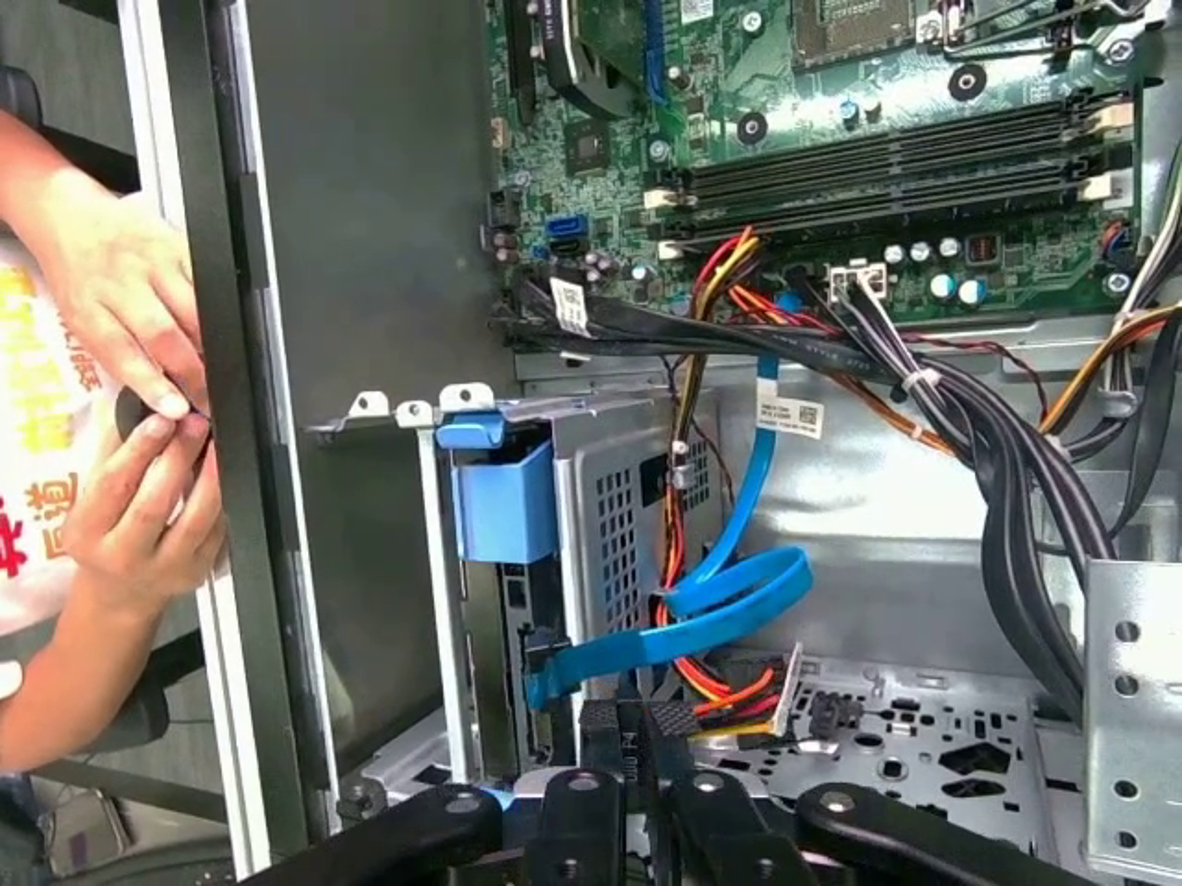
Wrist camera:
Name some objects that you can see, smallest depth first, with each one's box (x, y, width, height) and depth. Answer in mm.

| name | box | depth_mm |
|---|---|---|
| perforated metal bracket | [1086, 561, 96, 323] | 128 |
| blue plastic latch | [436, 412, 70, 38] | 185 |
| perforated metal bracket | [440, 382, 57, 31] | 191 |
| blue plastic latch | [452, 441, 106, 124] | 191 |
| perforated metal bracket | [395, 401, 43, 27] | 200 |
| perforated metal bracket | [305, 391, 92, 54] | 206 |
| blue flat cable | [526, 356, 287, 353] | 216 |
| green motherboard | [488, 0, 652, 323] | 244 |

